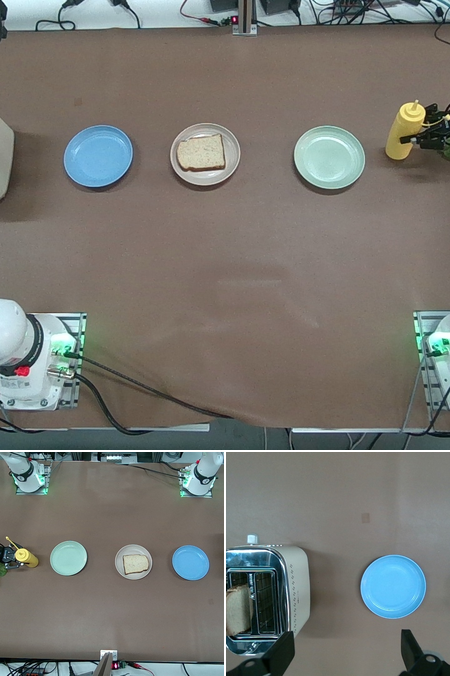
The left/right gap between the gripper fingers and the slice near (232, 610) measures 250 mm left.
The forward distance from the fingertips along the approach axis to the slice near (232, 610) is 196 mm.
